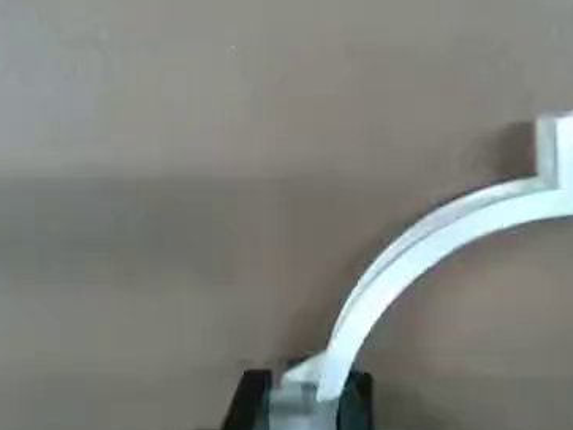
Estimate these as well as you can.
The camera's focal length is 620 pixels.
depth of the surface at (163, 32)	16 cm.
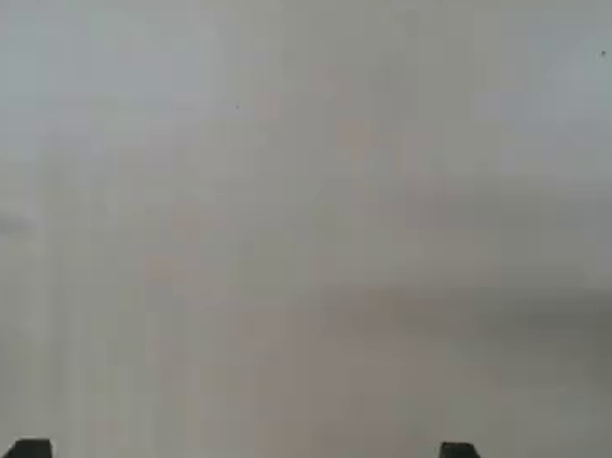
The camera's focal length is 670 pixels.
depth of the surface at (45, 253)	56 cm.
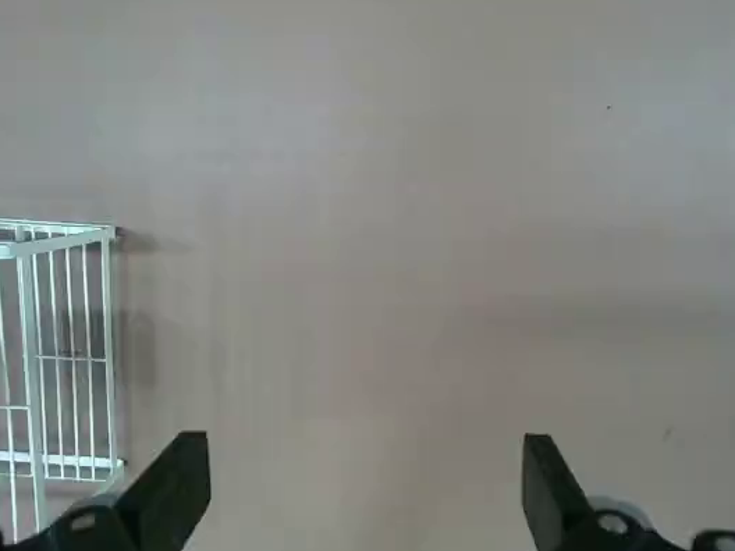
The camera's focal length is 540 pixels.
depth of the surface at (180, 59)	61 cm.
